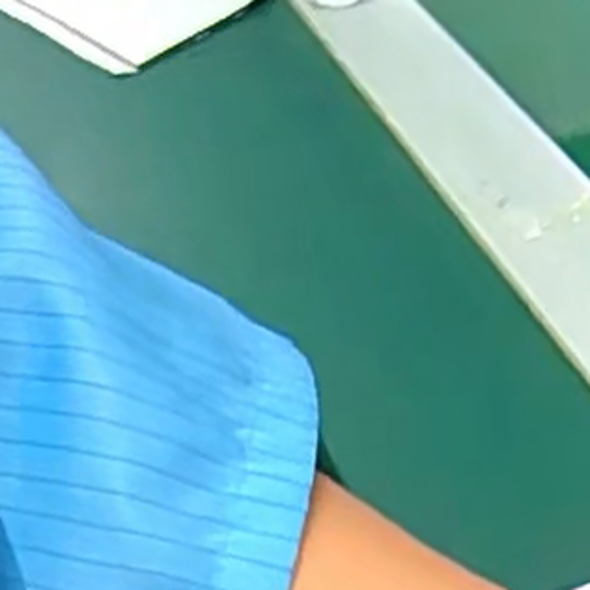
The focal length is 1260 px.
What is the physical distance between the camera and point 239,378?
225 millimetres

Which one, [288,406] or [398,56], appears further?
[398,56]

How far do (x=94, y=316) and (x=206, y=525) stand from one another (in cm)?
4.1

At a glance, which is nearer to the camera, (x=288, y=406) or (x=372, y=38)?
(x=288, y=406)

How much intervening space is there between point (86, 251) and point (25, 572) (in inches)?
2.25

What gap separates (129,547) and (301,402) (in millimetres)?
46

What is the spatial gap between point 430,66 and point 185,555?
27.7cm

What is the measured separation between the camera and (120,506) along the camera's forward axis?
19.7 cm

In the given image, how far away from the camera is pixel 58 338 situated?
21.1cm

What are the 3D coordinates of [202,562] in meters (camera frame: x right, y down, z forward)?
(-0.014, 0.041, 0.194)

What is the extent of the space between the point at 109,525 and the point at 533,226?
7.52 inches

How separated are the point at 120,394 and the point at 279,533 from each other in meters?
0.034

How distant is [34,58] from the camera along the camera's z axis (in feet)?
1.611

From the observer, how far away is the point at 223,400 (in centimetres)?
21.7

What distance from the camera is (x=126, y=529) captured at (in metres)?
0.196

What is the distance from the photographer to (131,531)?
0.196 metres

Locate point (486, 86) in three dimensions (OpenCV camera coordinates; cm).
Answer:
(6.4, -7.0, 41.9)

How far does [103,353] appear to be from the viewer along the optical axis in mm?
207

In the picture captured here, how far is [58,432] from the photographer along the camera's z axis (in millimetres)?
207

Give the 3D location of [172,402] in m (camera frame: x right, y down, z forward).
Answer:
(-0.020, 0.018, 0.209)
